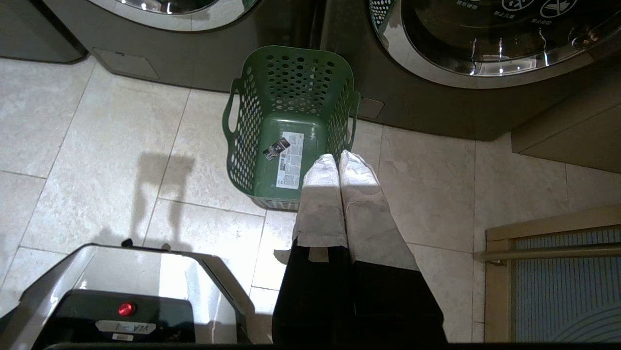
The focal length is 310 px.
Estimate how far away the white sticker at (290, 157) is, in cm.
107.9
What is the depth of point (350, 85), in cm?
79.1
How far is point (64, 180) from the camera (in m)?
0.96
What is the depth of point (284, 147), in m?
1.05
